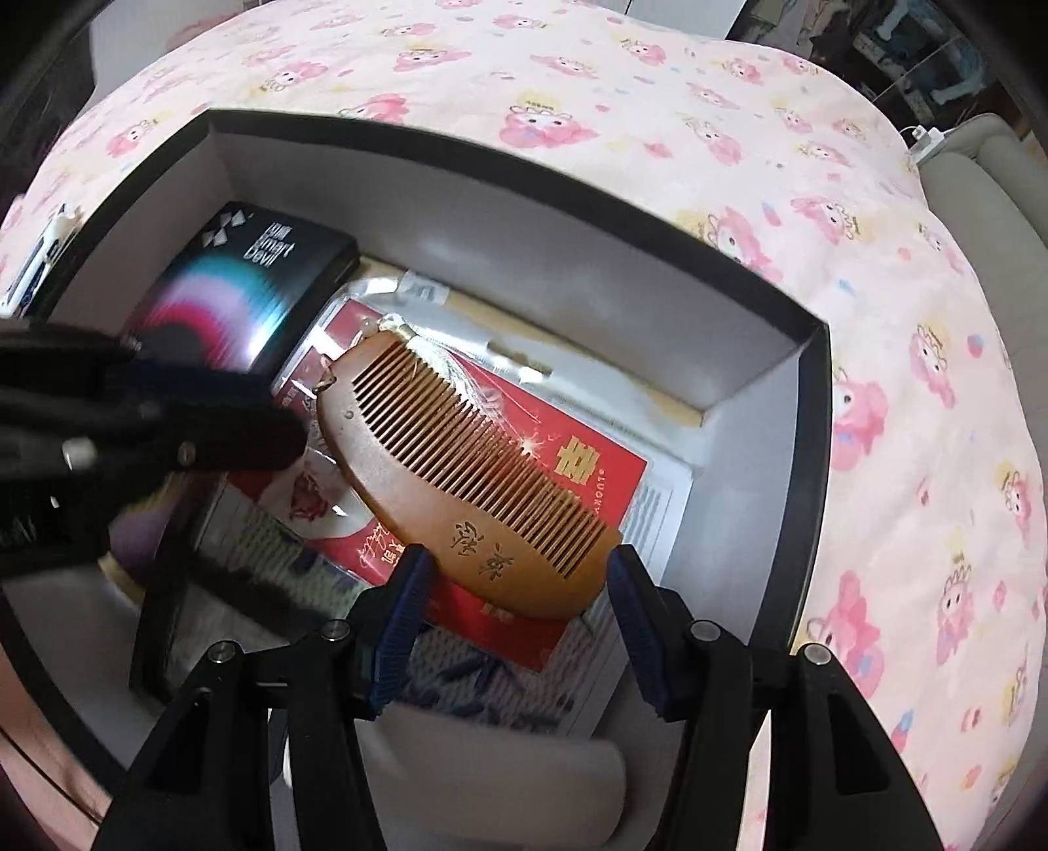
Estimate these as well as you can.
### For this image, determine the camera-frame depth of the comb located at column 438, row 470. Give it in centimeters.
13.6

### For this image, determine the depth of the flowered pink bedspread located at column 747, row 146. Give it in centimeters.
36.2

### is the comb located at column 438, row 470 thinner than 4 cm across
No

